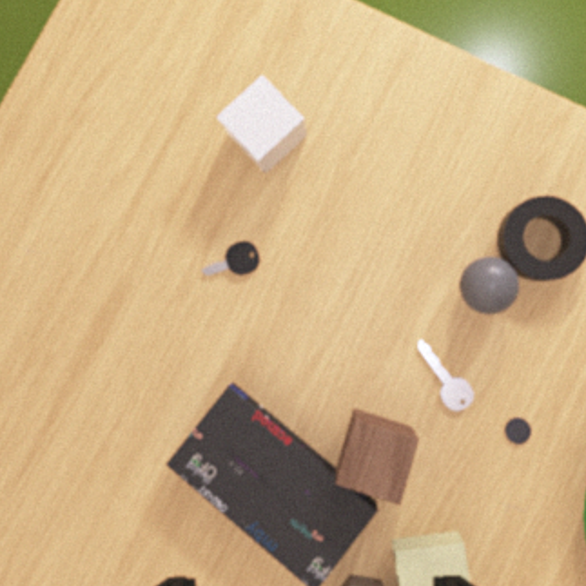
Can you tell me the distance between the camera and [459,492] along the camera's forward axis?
1.422 feet

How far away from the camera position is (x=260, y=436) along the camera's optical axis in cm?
42.3

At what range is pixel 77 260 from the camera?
45.9 cm

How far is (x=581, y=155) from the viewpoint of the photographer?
1.410 feet

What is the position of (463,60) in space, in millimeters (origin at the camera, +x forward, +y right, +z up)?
(438, 128, 174)

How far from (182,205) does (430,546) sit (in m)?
0.29

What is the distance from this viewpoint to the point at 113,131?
0.46m

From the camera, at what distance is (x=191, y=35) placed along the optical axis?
1.492 ft

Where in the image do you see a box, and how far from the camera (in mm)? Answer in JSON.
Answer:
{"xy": [273, 487], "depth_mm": 422}

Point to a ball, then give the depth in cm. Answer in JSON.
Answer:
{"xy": [488, 285], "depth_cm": 39.5}

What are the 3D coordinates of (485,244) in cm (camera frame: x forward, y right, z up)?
(43.5, 13.9, 3.6)

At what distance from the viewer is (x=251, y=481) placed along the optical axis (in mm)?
423

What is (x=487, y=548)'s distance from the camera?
16.98 inches

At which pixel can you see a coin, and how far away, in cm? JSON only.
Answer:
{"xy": [517, 430], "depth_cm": 42.9}

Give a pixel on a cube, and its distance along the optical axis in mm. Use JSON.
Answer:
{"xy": [376, 456], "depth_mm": 396}

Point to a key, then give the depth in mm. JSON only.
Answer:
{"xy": [236, 260], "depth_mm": 445}
